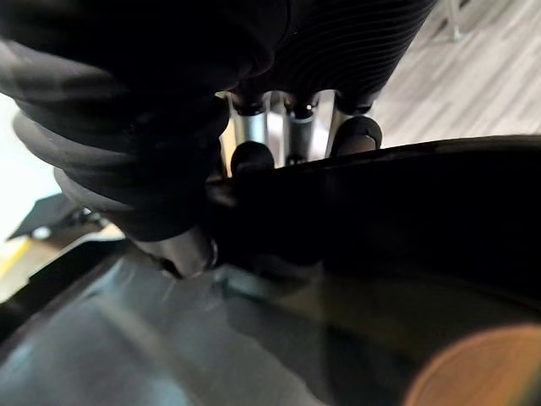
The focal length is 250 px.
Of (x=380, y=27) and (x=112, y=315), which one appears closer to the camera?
(x=380, y=27)

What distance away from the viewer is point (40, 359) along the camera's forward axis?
0.503 feet

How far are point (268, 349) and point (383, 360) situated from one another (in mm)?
41

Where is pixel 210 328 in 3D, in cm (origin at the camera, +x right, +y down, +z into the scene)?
(-2.3, 5.2, 11.7)

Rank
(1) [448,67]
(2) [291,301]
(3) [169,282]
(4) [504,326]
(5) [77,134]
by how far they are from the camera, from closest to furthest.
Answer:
(5) [77,134], (4) [504,326], (2) [291,301], (3) [169,282], (1) [448,67]

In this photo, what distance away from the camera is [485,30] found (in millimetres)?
972

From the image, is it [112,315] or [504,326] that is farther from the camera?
[112,315]

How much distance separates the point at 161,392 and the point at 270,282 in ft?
0.210

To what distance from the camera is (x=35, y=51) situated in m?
0.034

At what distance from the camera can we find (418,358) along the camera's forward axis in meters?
0.079

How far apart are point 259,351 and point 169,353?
0.046 metres

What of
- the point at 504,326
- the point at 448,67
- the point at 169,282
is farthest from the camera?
the point at 448,67

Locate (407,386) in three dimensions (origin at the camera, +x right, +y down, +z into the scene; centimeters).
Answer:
(4.4, 5.2, 7.6)

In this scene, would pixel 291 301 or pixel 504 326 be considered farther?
pixel 291 301

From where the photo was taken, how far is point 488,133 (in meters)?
0.704

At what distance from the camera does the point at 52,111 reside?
0.040 m

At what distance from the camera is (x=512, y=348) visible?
0.230 ft

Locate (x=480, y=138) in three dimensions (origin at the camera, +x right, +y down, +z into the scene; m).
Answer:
(0.054, -0.019, 0.063)

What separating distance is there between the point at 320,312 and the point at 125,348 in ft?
0.333

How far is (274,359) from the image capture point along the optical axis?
97 millimetres

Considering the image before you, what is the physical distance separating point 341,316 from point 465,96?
1.061 metres

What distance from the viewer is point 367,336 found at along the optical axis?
89mm

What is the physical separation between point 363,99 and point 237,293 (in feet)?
0.316
